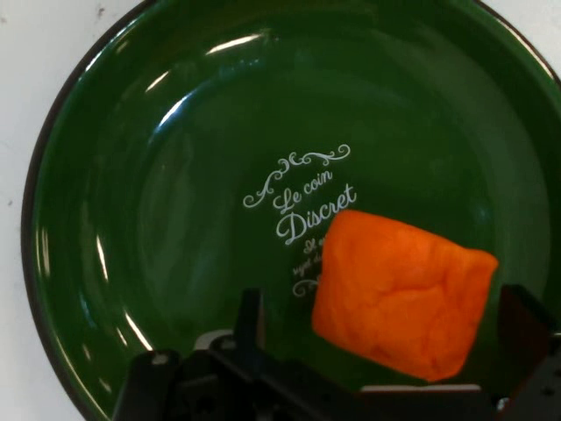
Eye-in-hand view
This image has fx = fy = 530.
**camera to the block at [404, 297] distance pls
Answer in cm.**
about 17.3 centimeters

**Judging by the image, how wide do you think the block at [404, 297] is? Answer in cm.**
about 5.6 centimeters

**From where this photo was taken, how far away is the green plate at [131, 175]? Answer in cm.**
about 23.1 centimeters

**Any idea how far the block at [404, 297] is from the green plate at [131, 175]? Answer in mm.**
about 128 millimeters

